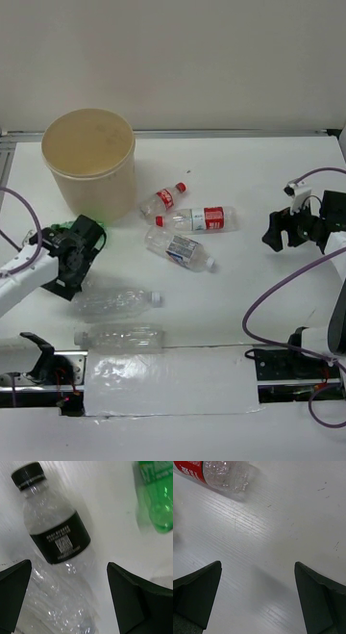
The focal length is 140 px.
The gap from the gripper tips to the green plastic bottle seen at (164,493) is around 13.3 centimeters.
